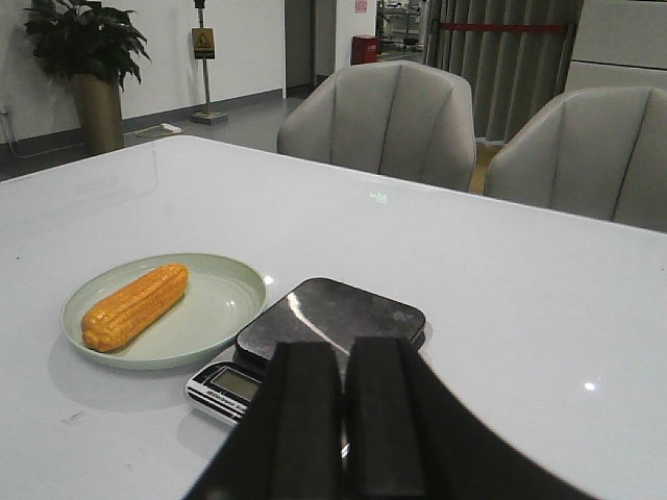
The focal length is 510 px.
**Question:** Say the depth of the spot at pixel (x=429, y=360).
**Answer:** The depth of the spot at pixel (x=429, y=360) is 18.9 inches.

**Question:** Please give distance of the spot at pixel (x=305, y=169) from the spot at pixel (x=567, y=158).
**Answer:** The spot at pixel (x=305, y=169) and the spot at pixel (x=567, y=158) are 21.1 inches apart.

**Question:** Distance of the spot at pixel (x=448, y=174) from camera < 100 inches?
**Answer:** yes

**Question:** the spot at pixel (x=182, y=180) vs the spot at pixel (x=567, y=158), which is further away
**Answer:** Between the spot at pixel (x=182, y=180) and the spot at pixel (x=567, y=158), the one lying at greater depth is the spot at pixel (x=567, y=158).

